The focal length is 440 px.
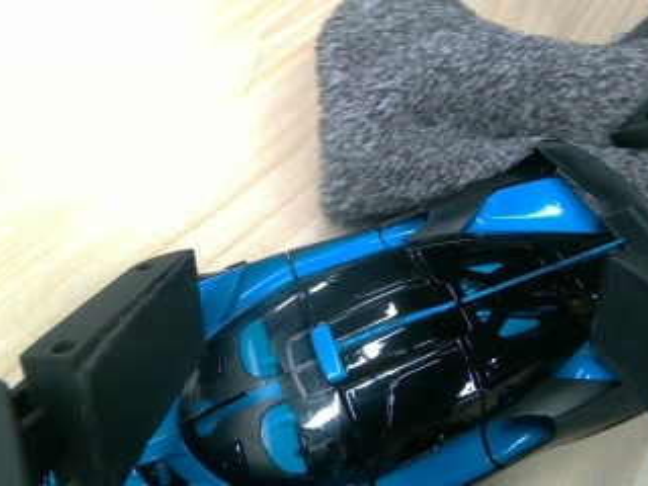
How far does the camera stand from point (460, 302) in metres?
0.090

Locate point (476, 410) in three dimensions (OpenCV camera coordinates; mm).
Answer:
(30, 33, 85)

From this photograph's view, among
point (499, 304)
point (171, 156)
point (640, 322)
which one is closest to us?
point (640, 322)

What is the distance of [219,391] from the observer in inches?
3.65

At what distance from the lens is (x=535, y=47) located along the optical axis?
0.125m

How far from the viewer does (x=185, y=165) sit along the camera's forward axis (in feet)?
0.515

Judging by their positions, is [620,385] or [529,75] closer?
[620,385]

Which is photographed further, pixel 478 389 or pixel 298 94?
pixel 298 94

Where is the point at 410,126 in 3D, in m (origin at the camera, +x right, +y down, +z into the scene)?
(0.025, -0.034, 0.128)

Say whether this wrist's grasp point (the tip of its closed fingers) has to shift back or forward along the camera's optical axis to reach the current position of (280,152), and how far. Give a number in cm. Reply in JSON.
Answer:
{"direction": "forward", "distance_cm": 4.7}

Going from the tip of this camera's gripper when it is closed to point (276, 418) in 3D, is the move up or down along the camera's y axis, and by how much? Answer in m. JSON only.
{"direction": "down", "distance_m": 0.028}

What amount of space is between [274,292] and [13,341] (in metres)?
0.077

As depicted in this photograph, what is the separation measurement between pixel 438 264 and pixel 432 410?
31 millimetres

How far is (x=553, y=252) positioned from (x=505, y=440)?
4.5 centimetres

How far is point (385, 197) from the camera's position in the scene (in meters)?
0.126

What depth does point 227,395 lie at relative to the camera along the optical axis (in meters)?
0.092

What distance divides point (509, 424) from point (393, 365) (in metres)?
0.027

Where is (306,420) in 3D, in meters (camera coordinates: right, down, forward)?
(-0.003, 0.034, 0.086)

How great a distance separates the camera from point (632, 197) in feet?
0.348

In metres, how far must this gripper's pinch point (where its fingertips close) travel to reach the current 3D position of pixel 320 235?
0.035

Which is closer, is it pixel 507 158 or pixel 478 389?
pixel 478 389

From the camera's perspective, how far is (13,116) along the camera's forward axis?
0.170 m

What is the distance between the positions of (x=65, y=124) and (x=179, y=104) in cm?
4.1

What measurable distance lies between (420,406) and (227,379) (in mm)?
40

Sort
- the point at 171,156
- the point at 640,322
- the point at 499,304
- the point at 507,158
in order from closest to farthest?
1. the point at 640,322
2. the point at 499,304
3. the point at 507,158
4. the point at 171,156

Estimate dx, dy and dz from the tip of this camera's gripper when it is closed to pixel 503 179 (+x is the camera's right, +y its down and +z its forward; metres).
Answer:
(0.030, -0.025, 0.002)

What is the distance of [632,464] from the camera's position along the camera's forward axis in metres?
0.103
